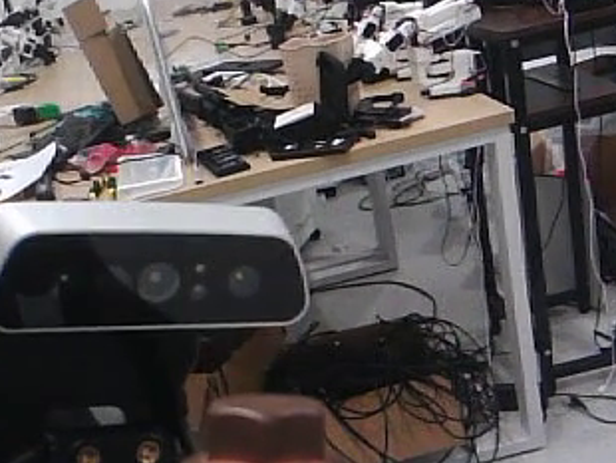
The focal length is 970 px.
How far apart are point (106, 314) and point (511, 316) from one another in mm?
1880

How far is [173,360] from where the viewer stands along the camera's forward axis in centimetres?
22.7

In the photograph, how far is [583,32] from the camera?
1.998 m

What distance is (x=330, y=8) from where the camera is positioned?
292.0cm

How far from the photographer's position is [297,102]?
207.7 centimetres

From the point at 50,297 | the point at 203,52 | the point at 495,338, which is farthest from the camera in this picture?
the point at 203,52

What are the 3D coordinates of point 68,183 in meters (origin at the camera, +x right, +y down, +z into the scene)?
(-0.462, -0.092, 1.872)

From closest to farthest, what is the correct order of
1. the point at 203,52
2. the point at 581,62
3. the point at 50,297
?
the point at 50,297 < the point at 581,62 < the point at 203,52

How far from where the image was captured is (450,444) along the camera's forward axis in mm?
2003

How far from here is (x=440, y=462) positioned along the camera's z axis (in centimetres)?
204.5

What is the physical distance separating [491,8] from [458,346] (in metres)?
0.732

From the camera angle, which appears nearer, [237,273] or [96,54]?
[237,273]

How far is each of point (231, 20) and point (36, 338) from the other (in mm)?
3483

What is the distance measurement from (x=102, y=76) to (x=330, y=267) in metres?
1.216

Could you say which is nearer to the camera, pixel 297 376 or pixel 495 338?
pixel 297 376

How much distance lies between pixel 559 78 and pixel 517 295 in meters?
0.471

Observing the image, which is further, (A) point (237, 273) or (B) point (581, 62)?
(B) point (581, 62)

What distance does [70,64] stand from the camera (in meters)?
3.272

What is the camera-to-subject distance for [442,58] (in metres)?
1.983

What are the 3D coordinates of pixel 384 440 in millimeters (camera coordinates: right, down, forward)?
(155, 425, 1977)

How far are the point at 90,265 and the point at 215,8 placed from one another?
3.826 m

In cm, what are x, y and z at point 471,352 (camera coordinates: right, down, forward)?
(36.4, 27.0, 218.0)

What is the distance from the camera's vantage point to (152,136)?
2.075 metres
